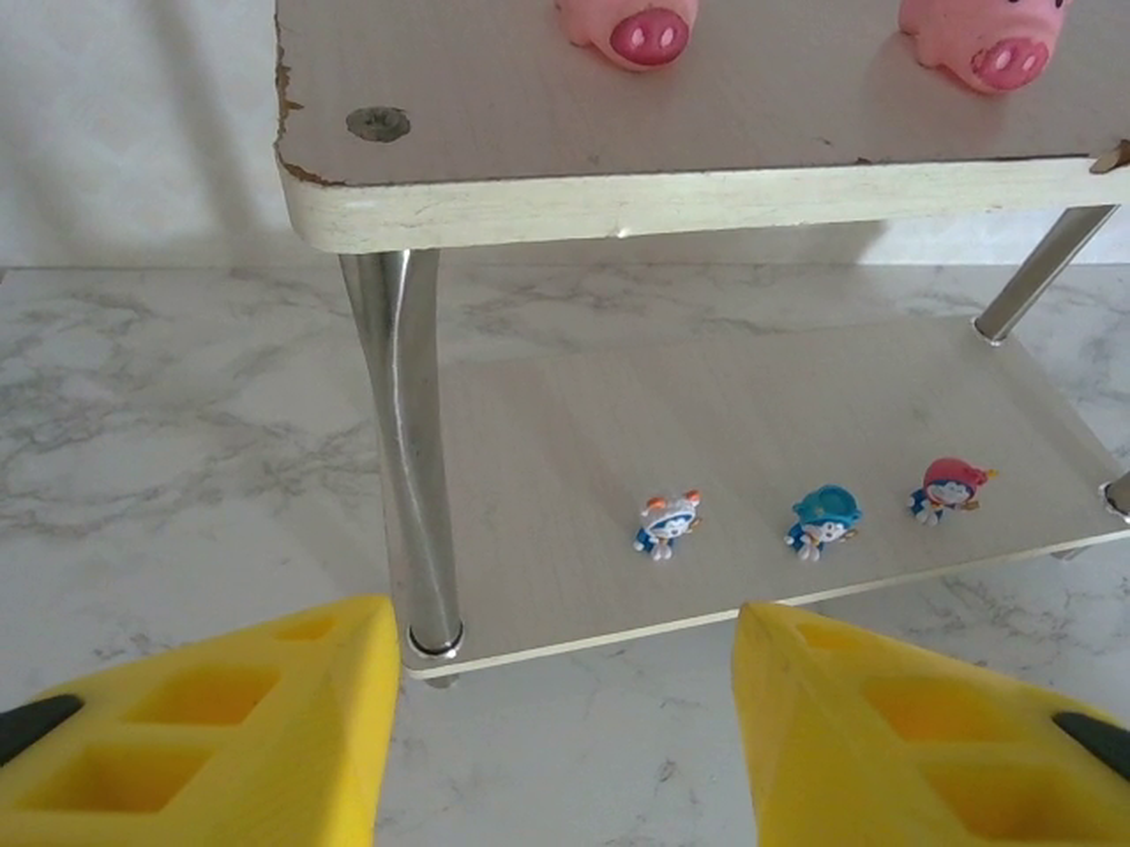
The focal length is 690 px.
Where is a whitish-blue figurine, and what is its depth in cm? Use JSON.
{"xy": [830, 516], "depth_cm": 37.9}
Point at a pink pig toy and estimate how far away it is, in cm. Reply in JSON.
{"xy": [994, 43], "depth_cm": 16.1}
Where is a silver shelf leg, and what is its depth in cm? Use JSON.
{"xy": [391, 286], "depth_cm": 15.3}
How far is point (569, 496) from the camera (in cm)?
41.7
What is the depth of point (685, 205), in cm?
14.2
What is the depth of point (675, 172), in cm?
13.5
